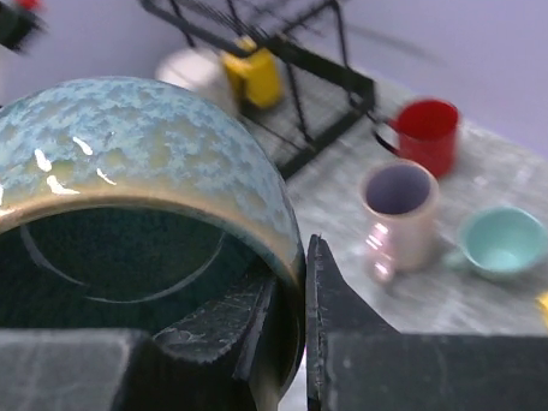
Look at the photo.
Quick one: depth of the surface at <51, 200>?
Approx. 9.3cm
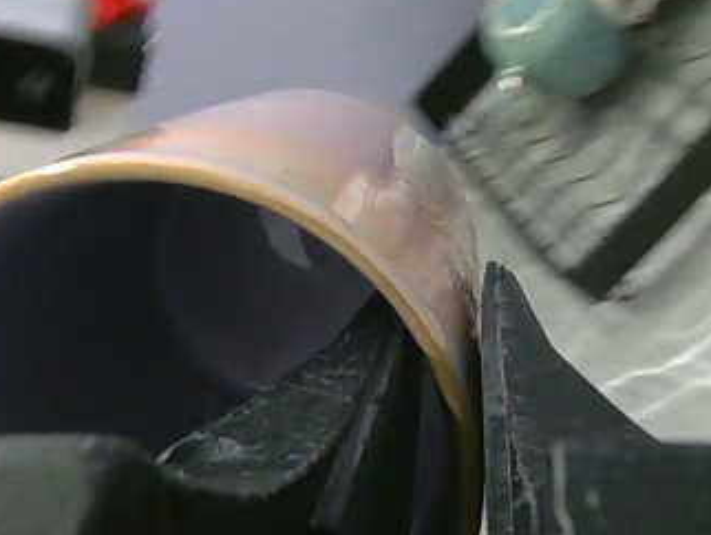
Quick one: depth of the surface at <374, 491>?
Approx. 6.7cm
